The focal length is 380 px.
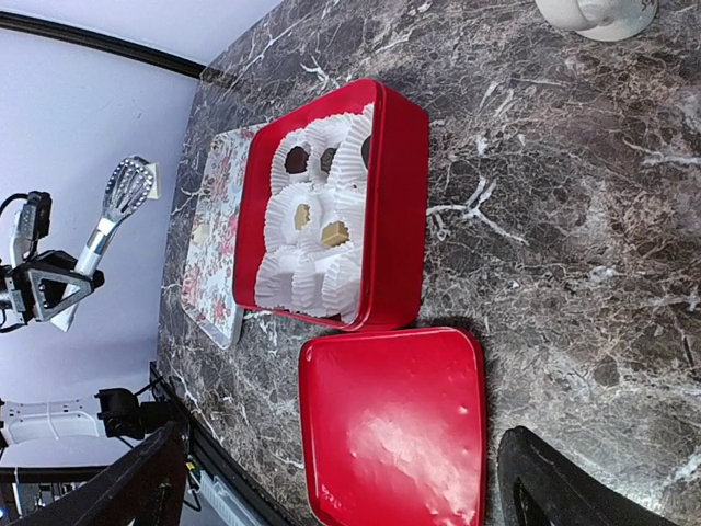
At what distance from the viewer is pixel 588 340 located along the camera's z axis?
17.7cm

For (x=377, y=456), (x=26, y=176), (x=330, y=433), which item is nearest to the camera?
(x=377, y=456)

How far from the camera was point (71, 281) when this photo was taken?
0.339 m

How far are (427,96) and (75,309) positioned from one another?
0.442 meters

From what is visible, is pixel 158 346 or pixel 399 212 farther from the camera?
pixel 158 346

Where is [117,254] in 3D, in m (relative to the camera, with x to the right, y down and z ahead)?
(-0.490, -0.020, 0.727)

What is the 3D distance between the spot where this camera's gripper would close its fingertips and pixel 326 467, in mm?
263

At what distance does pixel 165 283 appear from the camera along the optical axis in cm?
74.2

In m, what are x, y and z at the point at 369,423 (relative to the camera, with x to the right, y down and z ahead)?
(0.024, 0.130, 0.287)

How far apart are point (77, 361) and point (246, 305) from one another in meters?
0.611

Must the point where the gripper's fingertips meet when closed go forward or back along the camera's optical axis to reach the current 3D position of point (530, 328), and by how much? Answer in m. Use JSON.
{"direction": "forward", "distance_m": 0.111}

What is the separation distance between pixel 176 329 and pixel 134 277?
20.1cm

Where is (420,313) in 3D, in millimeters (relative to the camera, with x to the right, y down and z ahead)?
(58, 37, 268)

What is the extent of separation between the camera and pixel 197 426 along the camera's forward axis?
1.809ft

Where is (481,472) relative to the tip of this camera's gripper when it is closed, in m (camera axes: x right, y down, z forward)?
(0.089, 0.081, 0.109)

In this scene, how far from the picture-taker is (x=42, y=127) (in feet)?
1.940

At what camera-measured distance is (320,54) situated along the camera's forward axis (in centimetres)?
40.4

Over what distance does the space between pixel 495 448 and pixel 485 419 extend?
2.1 centimetres

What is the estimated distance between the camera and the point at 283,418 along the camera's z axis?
37.9 centimetres

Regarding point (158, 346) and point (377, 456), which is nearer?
point (377, 456)

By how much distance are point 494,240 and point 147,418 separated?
63.5 centimetres

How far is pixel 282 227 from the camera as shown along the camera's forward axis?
1.244ft

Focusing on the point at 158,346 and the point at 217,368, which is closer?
the point at 217,368

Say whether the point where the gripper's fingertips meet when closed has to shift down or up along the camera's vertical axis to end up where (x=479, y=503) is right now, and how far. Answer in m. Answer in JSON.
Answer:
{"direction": "down", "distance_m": 0.102}

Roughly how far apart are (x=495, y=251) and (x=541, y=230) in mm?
34

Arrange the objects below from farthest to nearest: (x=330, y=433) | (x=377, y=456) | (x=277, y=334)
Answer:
1. (x=277, y=334)
2. (x=330, y=433)
3. (x=377, y=456)

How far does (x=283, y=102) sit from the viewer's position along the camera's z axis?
17.78 inches
